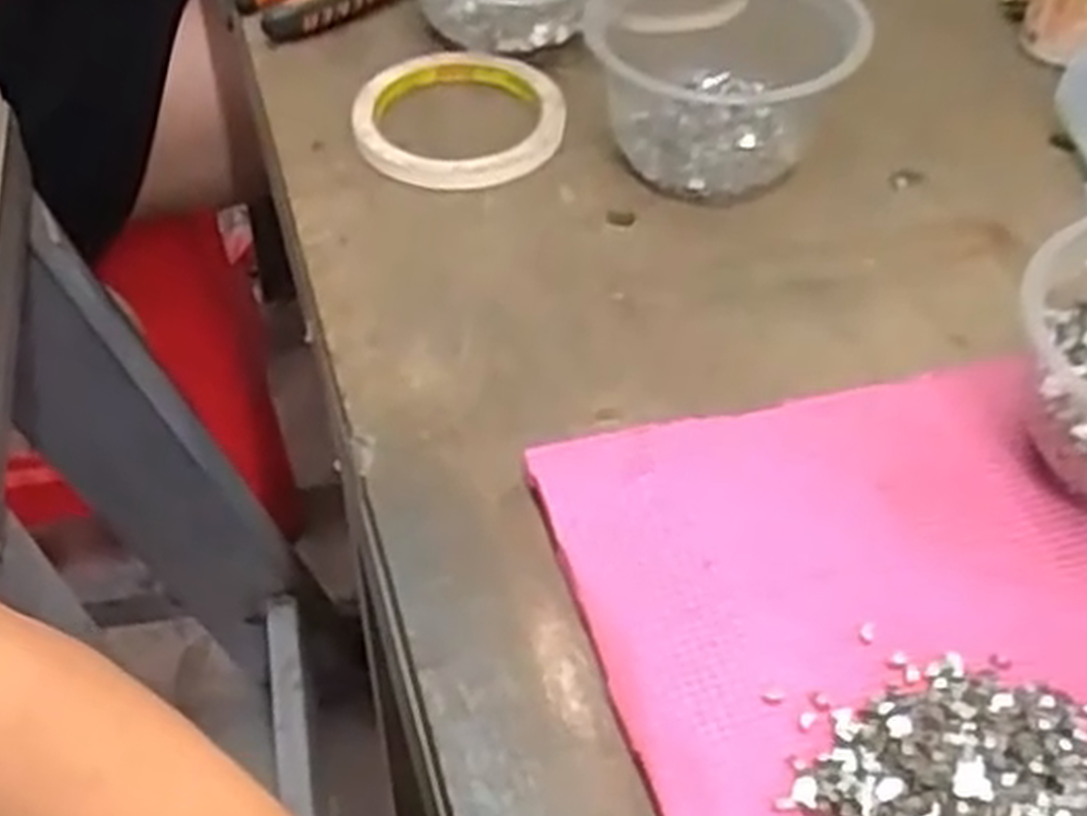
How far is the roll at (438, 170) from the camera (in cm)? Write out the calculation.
Edge pixels: (350, 121), (566, 121)
Actual span ≈ 10.2 cm
Span in pixels = 566 − 350 = 216 px
Focal length ≈ 1270 px
Depth = focal length × actual span ÷ span in pixels = 1270 × 10.2 ÷ 216 = 60.0 cm
